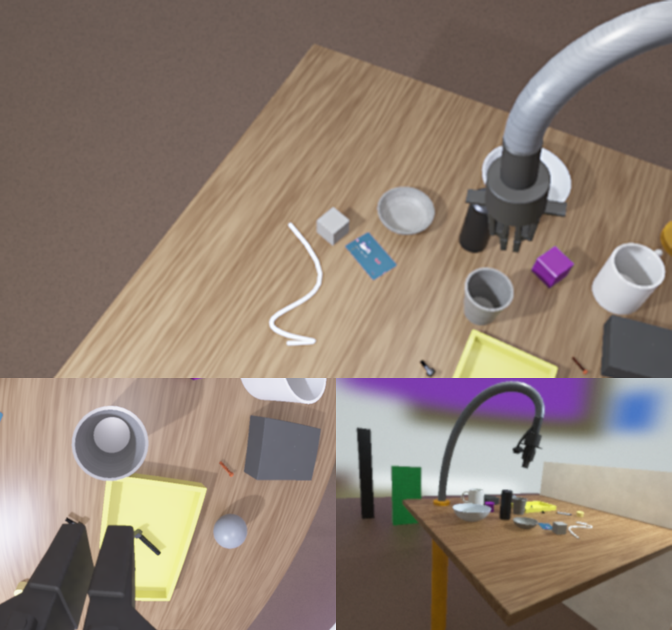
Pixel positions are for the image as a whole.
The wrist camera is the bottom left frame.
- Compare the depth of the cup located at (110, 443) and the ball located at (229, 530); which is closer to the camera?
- The cup
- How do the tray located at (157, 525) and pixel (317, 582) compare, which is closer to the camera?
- The tray located at (157, 525)
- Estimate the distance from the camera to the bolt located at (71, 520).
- 31.1 centimetres
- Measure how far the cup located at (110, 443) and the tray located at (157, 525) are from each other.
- 14.7 centimetres
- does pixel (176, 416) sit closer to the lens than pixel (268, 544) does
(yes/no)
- Yes
